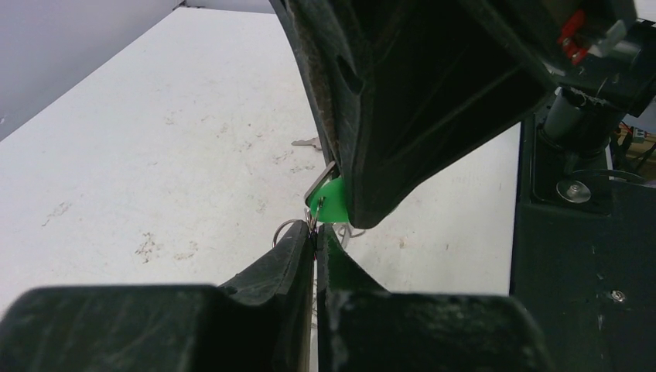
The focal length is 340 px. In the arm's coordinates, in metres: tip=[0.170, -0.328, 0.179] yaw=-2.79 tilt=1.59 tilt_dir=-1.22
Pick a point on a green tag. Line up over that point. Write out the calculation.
Green tag: pixel (333, 213)
Where the gripper would land: (314, 228)
Error right in the picture ≈ 0.011 m
Error up in the picture ≈ -0.008 m, after correcting for the viewing angle (in raw pixels, the point is above the landing spot)
Picture right, in the arm's axes = (cos(yaw), sin(yaw)) = (cos(-2.79), sin(-2.79)) = (-0.939, -0.344)
Picture up, in the arm's axes = (-sin(yaw), cos(yaw)) = (0.344, -0.939)
Move = error right * picture right + error up * picture up = 0.011 * (-0.939, -0.344) + (-0.008) * (0.344, -0.939) = (-0.013, 0.004) m
Target = tip + move = (0.170, -0.328) + (-0.013, 0.004) = (0.157, -0.324) m
Distance to move = sqrt((-0.013)^2 + 0.004^2) = 0.014 m
Lined up before the move (within 0.02 m)? 0.014 < 0.02, so yes
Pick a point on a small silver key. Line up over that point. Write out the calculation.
Small silver key: pixel (302, 142)
Where the gripper would land: (314, 228)
Error right in the picture ≈ -0.043 m
Error up in the picture ≈ 0.235 m
Picture right, in the arm's axes = (cos(yaw), sin(yaw)) = (cos(-2.79), sin(-2.79)) = (-0.939, -0.344)
Picture up, in the arm's axes = (-sin(yaw), cos(yaw)) = (0.344, -0.939)
Move = error right * picture right + error up * picture up = -0.043 * (-0.939, -0.344) + 0.235 * (0.344, -0.939) = (0.121, -0.206) m
Target = tip + move = (0.170, -0.328) + (0.121, -0.206) = (0.291, -0.534) m
Distance to move = sqrt(0.121^2 + (-0.206)^2) = 0.239 m
Lined up before the move (within 0.02 m)? 0.239 >= 0.02, so no
